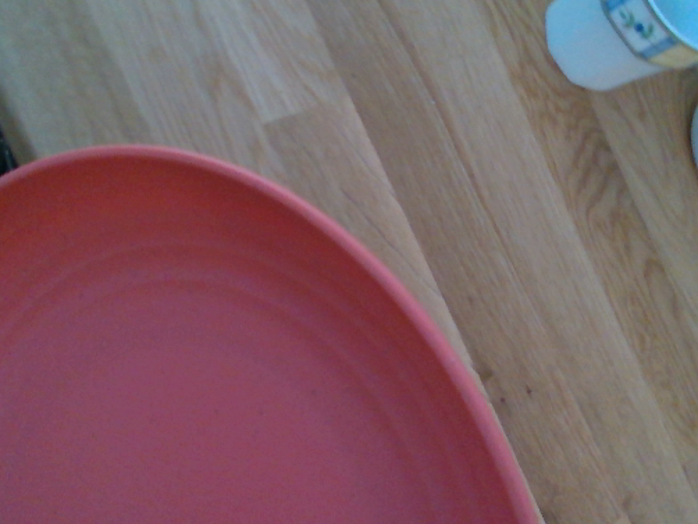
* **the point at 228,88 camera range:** 0.371m
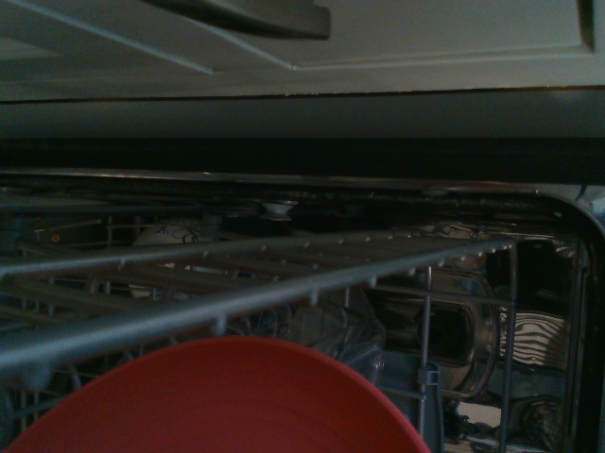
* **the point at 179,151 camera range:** 0.414m
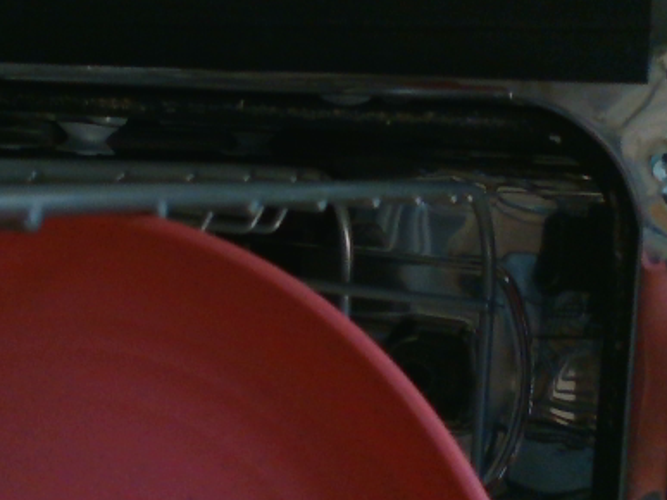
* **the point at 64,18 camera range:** 0.366m
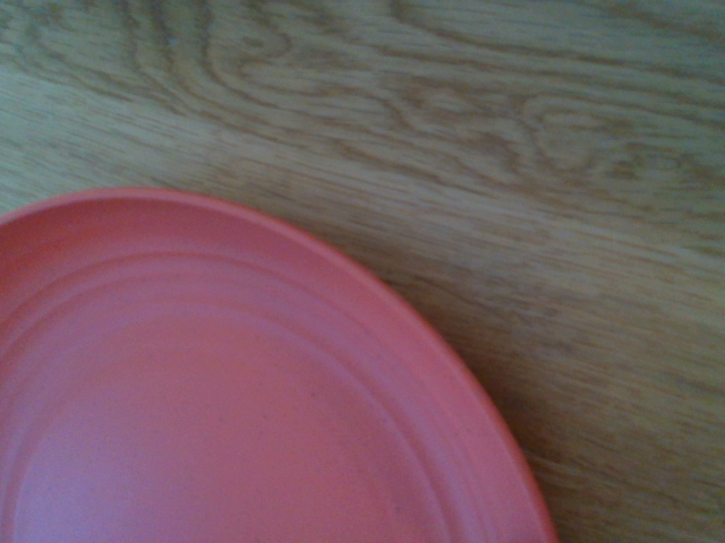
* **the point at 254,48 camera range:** 0.166m
